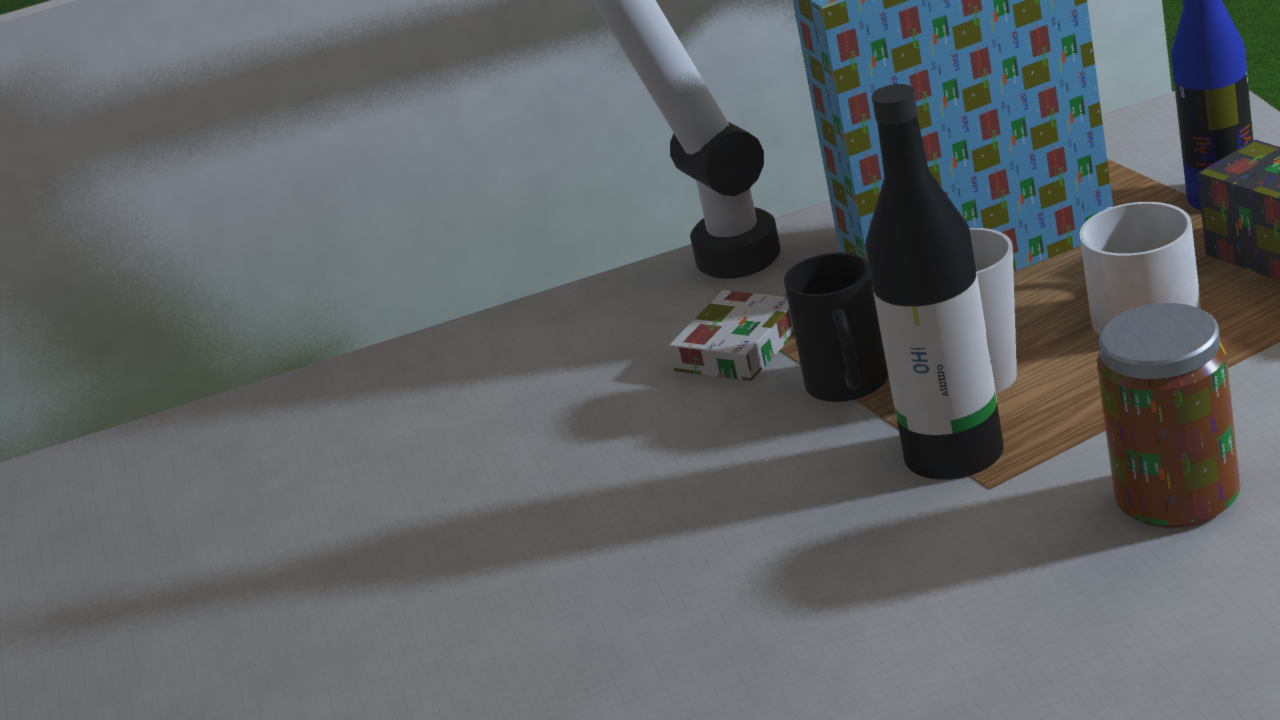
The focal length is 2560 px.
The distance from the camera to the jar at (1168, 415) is 1.7 metres.
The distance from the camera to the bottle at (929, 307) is 1.8 metres.
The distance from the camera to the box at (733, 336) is 2.1 metres.
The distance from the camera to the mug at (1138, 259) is 2.0 metres.
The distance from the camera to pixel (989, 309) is 1.9 metres.
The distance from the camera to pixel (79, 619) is 2.0 metres.
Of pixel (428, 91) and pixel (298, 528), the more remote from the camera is pixel (428, 91).
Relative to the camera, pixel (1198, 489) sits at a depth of 1.8 metres.
